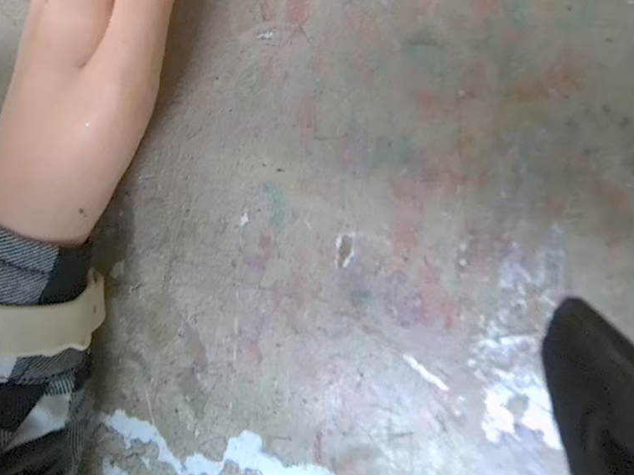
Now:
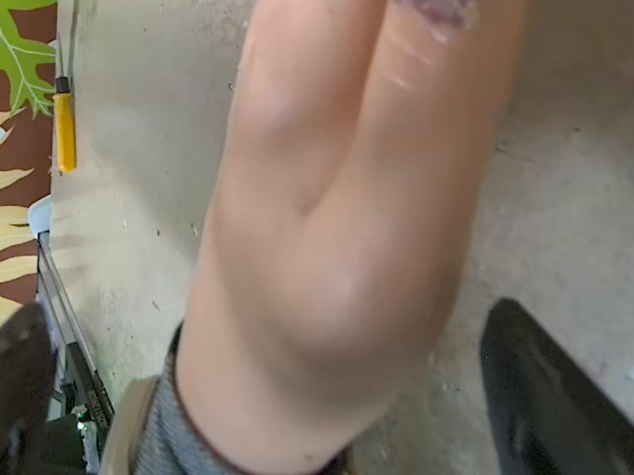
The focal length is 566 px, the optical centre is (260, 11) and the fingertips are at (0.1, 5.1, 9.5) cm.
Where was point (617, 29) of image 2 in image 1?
[237, 14]
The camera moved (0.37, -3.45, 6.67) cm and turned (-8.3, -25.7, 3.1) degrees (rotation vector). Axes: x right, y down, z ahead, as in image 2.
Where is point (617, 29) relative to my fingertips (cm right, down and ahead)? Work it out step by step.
Same point in image 1: (237, 14)
Lens distortion: small
With the camera's turn undone = (237, 14) rotated by (8.3, 25.7, -3.1) degrees = (504, -79)
Disparity in x = 504 - 617 = -113 px
Pixels from centre = 504 - 260 = 244 px
Depth = (focal length · move right - pixels from centre · move ahead) / disparity = (566 · 0.37 - 244 · 6.67) / (-113) = (209.42 - 1627.48) / (-113) = -1418.06 / (-113) = 12.5 cm
Right of the camera = (x - centre x) · depth / focal length = (617 - 260) · 12.5 / 566 = 7.9 cm
Down from the camera = (y - centre y) · depth / focal length = (29 - 11) · 12.5 / 566 = 0.4 cm
From the fingertips = (right, down, depth) - fingertips = (7.9, 0.4, 12.5) - (0.1, 5.1, 9.5) = (7.8, -4.7, 3.0) cm
Is that point where the fingertips would close? no
